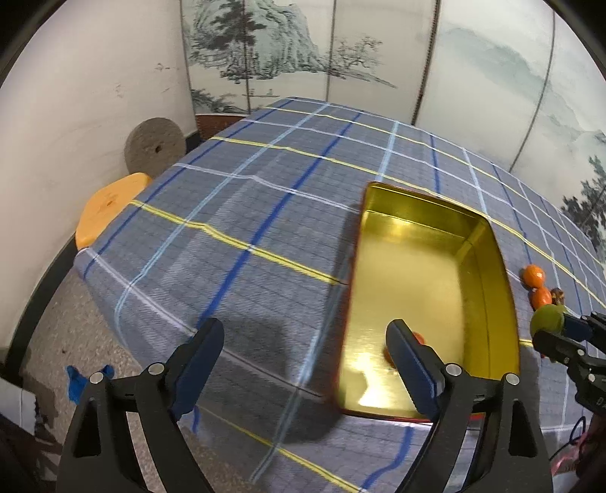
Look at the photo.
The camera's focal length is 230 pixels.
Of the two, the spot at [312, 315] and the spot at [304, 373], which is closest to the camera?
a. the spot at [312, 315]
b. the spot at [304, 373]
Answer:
b.
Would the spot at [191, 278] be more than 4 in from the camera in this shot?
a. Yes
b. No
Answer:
a.
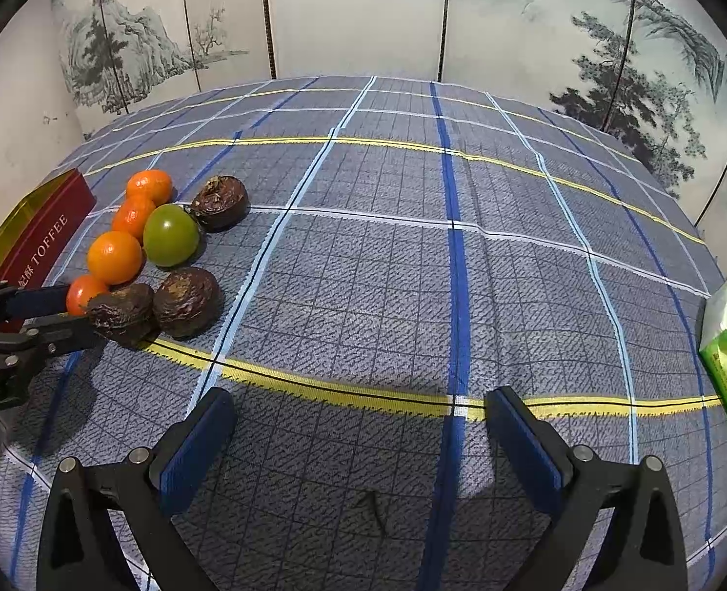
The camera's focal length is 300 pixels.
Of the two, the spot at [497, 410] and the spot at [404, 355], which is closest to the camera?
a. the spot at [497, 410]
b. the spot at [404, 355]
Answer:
a.
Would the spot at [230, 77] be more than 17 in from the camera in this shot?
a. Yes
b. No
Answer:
a.
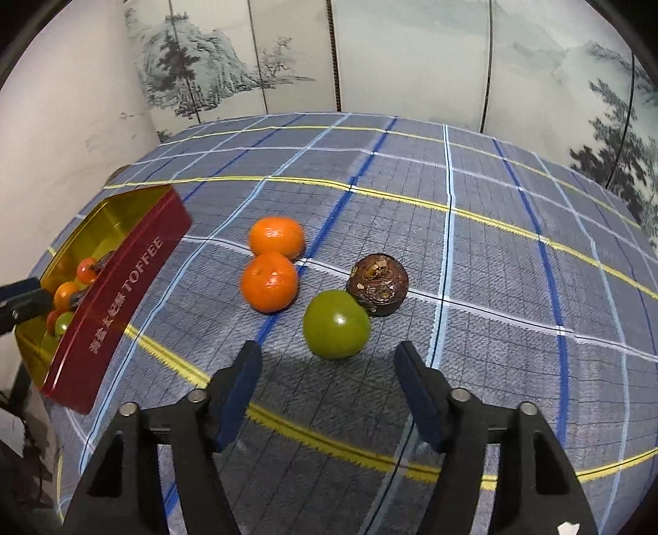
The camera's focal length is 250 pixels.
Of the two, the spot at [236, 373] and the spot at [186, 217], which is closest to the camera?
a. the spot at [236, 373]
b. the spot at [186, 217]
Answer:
a.
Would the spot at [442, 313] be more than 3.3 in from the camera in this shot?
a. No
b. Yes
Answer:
b.
